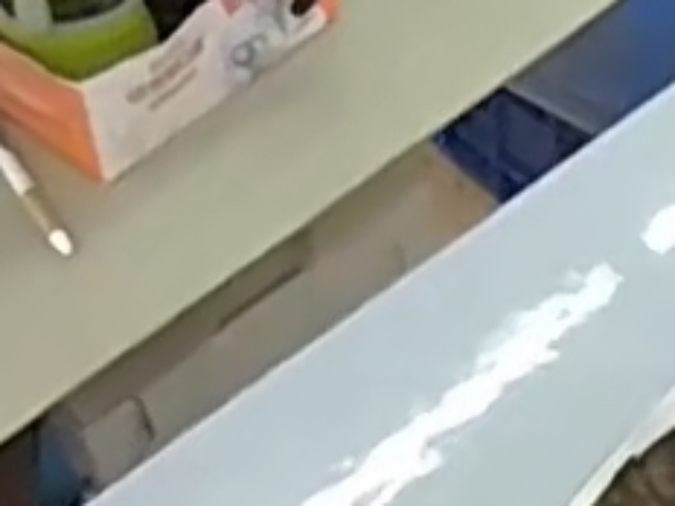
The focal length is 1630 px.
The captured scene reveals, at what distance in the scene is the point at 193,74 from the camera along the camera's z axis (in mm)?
926

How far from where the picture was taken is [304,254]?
1.114m

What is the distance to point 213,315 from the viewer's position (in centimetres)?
110.9

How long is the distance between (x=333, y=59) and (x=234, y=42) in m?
0.072

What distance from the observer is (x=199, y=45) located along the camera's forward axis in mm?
919

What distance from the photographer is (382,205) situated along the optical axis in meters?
1.144

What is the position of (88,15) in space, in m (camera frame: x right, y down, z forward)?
(-0.128, -0.123, 0.891)

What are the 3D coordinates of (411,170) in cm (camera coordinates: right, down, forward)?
(5.2, -5.7, 114.1)

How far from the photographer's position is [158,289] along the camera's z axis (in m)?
0.869

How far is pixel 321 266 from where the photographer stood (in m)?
1.130

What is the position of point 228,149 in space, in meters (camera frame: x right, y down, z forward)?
(-0.060, -0.057, 0.938)

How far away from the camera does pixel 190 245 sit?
0.891m

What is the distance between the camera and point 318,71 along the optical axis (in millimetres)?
978
